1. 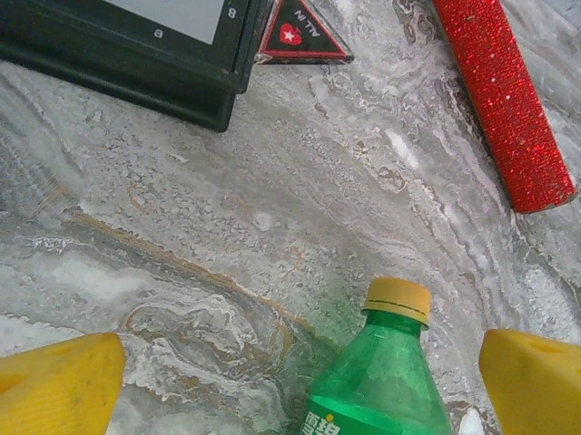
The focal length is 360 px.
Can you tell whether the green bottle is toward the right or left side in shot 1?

Right

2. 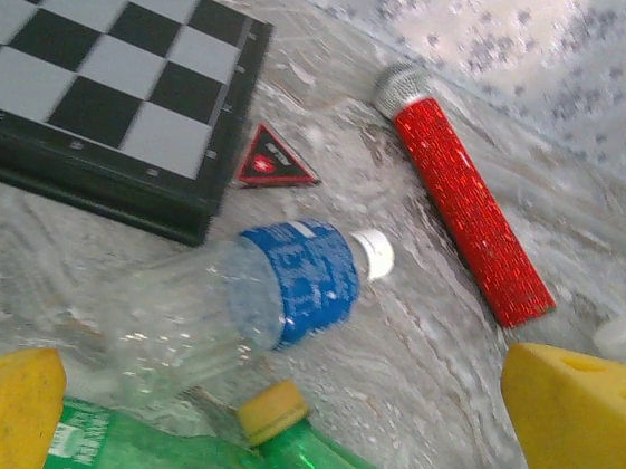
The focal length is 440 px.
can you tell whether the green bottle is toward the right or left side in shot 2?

Left

